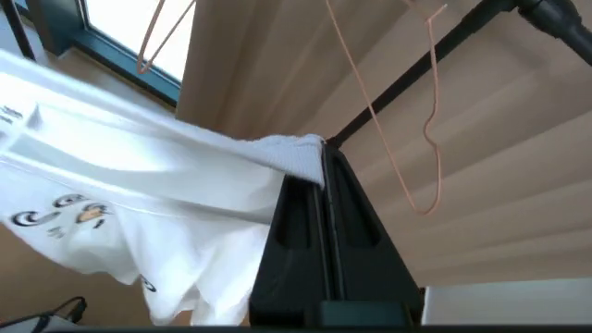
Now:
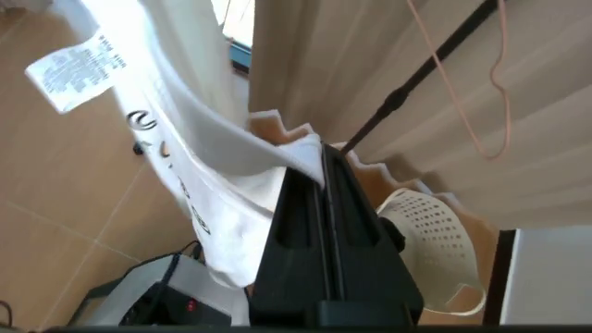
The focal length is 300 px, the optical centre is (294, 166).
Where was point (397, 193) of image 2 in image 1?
hidden
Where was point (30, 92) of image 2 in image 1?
out of view
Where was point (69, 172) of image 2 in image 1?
out of view
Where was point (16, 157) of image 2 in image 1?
out of view
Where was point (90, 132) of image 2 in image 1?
out of view
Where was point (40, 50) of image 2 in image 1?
out of view
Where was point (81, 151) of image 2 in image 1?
out of view
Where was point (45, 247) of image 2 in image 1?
out of view
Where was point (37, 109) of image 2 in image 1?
out of view
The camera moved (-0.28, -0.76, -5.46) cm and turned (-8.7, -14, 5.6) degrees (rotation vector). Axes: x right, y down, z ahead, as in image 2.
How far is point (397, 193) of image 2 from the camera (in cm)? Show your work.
Same point in image 1: hidden, so can't triangulate
Depth by eye ≈ 114.2 cm
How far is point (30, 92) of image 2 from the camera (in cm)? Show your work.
Same point in image 1: out of view, so can't triangulate
Depth by eye ≈ 129.9 cm
